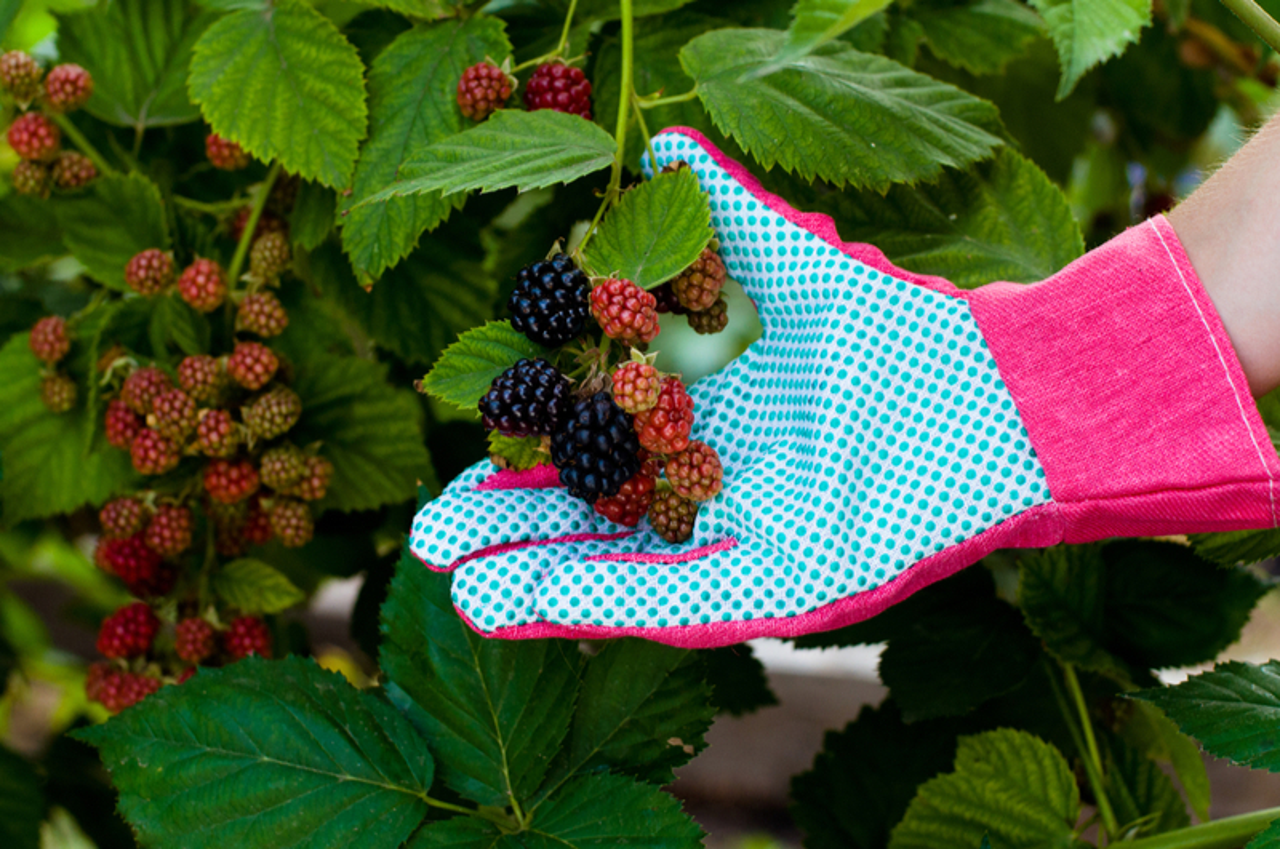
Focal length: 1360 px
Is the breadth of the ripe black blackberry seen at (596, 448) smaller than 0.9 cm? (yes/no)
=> no
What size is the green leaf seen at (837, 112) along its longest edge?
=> 8.7 cm
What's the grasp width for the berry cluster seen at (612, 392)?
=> 5.9 cm
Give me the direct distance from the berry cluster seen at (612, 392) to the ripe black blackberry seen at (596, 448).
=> 1.4 cm
